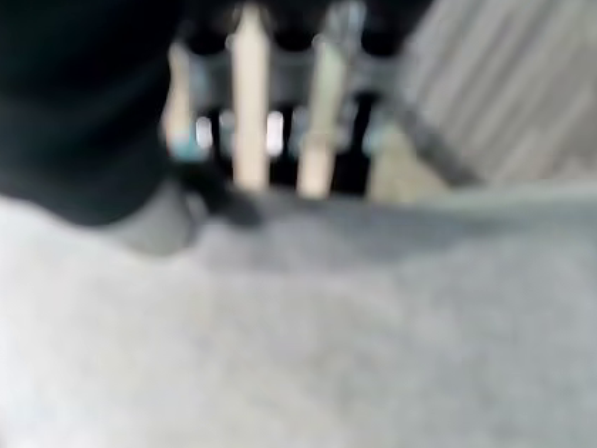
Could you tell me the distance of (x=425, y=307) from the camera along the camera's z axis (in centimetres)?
10.8

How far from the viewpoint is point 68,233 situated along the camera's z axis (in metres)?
0.134

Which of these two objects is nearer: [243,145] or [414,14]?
[414,14]

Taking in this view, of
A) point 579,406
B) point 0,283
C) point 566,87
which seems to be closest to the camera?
point 579,406

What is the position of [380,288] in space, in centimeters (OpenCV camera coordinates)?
(1.9, 1.5, 11.0)

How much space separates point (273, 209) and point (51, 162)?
0.066 metres

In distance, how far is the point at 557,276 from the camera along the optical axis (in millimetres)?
106

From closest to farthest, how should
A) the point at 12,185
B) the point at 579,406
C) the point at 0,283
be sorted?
the point at 12,185 < the point at 579,406 < the point at 0,283

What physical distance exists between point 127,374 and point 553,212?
0.372 feet

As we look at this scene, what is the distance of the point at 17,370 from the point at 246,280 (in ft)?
0.225

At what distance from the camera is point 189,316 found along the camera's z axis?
114 mm

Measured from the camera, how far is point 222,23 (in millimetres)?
107

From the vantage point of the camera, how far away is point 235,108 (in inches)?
4.99

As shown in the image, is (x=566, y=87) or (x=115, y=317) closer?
(x=115, y=317)

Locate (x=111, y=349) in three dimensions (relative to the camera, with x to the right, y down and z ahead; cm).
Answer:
(-4.9, 3.3, 11.5)

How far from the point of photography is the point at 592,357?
0.329 feet

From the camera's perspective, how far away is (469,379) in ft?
0.334

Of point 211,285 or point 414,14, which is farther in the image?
point 211,285

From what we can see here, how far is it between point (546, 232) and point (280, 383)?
0.234 feet

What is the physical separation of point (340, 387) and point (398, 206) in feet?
0.155

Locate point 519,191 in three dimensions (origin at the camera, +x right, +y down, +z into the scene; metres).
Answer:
(0.057, -0.009, 0.123)

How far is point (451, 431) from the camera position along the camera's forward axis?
0.320 ft

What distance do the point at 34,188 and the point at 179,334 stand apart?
0.196 feet
